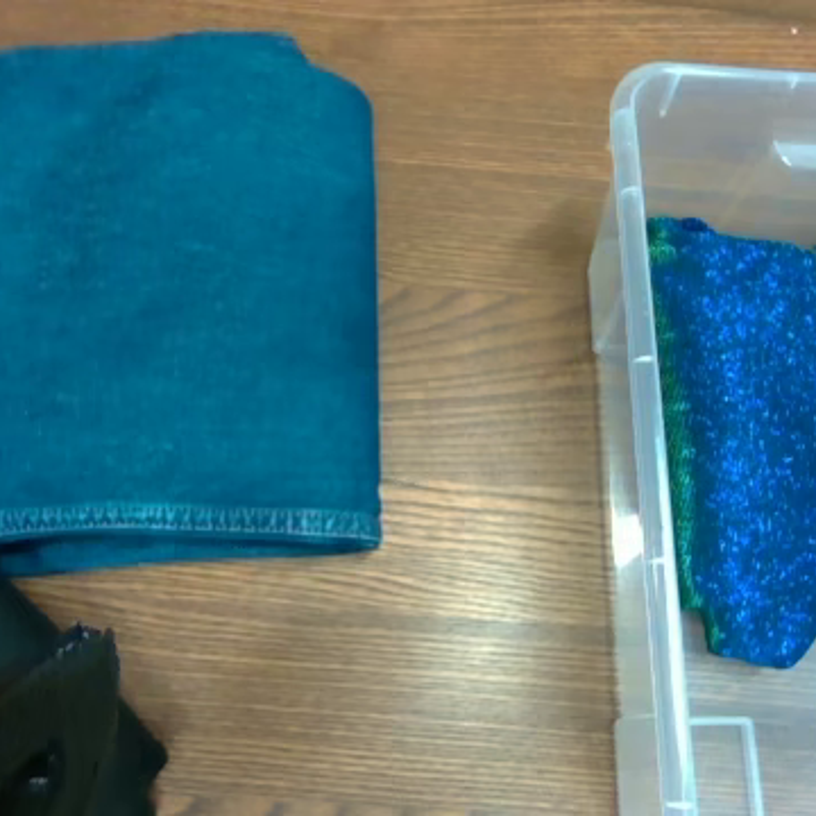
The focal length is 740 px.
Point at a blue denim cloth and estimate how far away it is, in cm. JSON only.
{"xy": [155, 286], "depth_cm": 36.6}
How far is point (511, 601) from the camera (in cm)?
38.9
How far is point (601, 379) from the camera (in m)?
0.436
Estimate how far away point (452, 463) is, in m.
0.412
